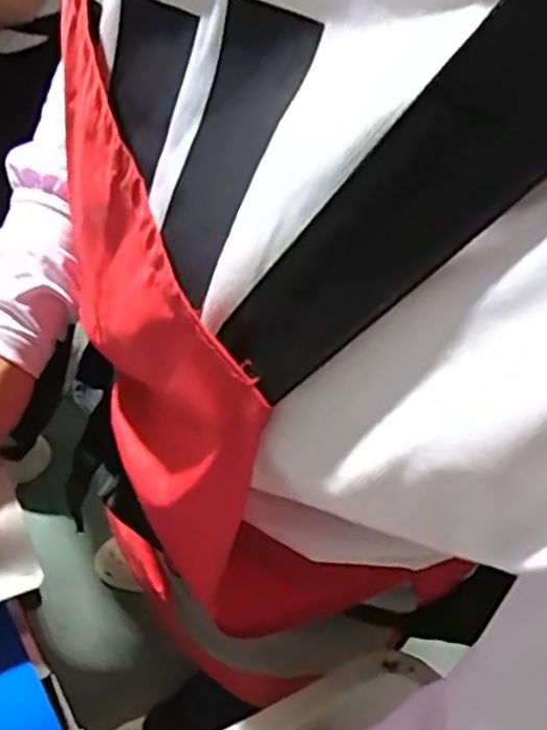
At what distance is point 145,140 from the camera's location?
26.1 cm

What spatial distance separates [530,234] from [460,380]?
35mm

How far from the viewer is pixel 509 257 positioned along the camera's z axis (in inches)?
7.14

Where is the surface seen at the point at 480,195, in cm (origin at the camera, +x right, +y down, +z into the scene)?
(4.1, -3.3, 17.9)

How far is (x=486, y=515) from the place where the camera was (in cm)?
19.3

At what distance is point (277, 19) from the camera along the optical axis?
0.225 meters

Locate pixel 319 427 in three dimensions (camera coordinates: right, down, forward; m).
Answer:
(0.012, 0.019, 0.226)

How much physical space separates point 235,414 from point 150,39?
11.9 centimetres

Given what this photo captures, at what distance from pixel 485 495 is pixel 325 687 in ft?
1.050

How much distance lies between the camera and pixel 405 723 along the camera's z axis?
0.961ft

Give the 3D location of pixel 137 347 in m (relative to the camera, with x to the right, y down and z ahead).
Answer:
(-0.050, -0.005, 0.282)

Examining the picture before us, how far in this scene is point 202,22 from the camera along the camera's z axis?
240 millimetres

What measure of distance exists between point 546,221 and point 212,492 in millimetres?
149

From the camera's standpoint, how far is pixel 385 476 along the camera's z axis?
21.1cm

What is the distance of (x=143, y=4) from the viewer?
25.2cm

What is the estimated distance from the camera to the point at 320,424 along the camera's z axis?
226 mm

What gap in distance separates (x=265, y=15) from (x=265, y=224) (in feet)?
0.180

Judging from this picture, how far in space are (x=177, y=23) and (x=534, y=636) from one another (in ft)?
0.660
